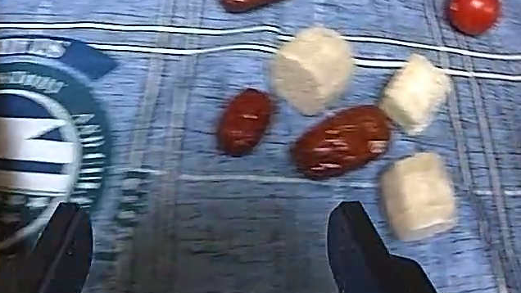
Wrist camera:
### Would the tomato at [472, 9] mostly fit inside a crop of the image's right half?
yes

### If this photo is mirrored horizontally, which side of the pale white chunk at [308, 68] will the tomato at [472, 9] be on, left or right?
left

